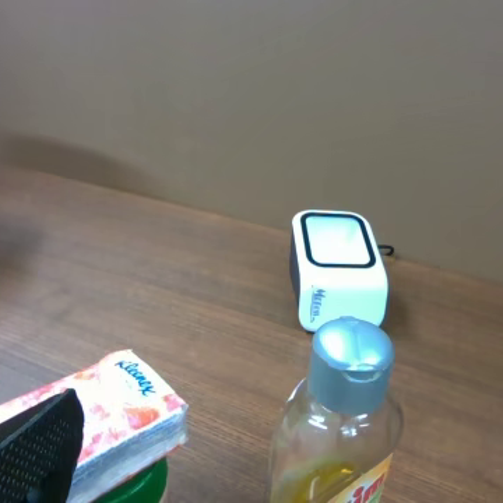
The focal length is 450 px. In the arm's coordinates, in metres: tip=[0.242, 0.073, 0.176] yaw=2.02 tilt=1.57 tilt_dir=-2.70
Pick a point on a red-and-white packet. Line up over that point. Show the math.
Red-and-white packet: pixel (133, 407)
Spot straight below the gripper: below the image
Offset right in the image ≈ -0.066 m
Offset up in the image ≈ 0.080 m
Image right, in the arm's axes = (cos(yaw), sin(yaw)) = (cos(2.02), sin(2.02)) = (-0.434, 0.901)
Image up, in the arm's axes = (-sin(yaw), cos(yaw)) = (-0.901, -0.434)
Move = offset right × image right + offset up × image up = -0.066 × (-0.434, 0.901) + 0.080 × (-0.901, -0.434) = (-0.043, -0.094) m
Goal = tip + move = (0.242, 0.073) + (-0.043, -0.094) = (0.199, -0.021) m
Length of the move = √((-0.043)² + (-0.094)²) = 0.103 m
Lined up to begin with (within 0.02 m)? 0.103 ≥ 0.02, so no
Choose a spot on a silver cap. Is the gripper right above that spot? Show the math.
Silver cap: pixel (351, 362)
Spot straight below the gripper: below the image
Offset right in the image ≈ 0.021 m
Offset up in the image ≈ 0.061 m
Image right, in the arm's axes = (cos(yaw), sin(yaw)) = (cos(2.02), sin(2.02)) = (-0.434, 0.901)
Image up, in the arm's axes = (-sin(yaw), cos(yaw)) = (-0.901, -0.434)
Move = offset right × image right + offset up × image up = 0.021 × (-0.434, 0.901) + 0.061 × (-0.901, -0.434) = (-0.064, -0.008) m
Goal = tip + move = (0.242, 0.073) + (-0.064, -0.008) = (0.178, 0.065) m
Length of the move = √((-0.064)² + (-0.008)²) = 0.064 m
Lined up (within 0.02 m)? 0.064 ≥ 0.02, so no
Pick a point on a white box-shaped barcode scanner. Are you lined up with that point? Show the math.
White box-shaped barcode scanner: pixel (338, 274)
Spot straight below the gripper: below the image
Offset right in the image ≈ 0.049 m
Offset up in the image ≈ 0.324 m
Image right, in the arm's axes = (cos(yaw), sin(yaw)) = (cos(2.02), sin(2.02)) = (-0.434, 0.901)
Image up, in the arm's axes = (-sin(yaw), cos(yaw)) = (-0.901, -0.434)
Move = offset right × image right + offset up × image up = 0.049 × (-0.434, 0.901) + 0.324 × (-0.901, -0.434) = (-0.313, -0.096) m
Goal = tip + move = (0.242, 0.073) + (-0.313, -0.096) = (-0.071, -0.023) m
Length of the move = √((-0.313)² + (-0.096)²) = 0.327 m
Lined up (within 0.02 m)? 0.327 ≥ 0.02, so no
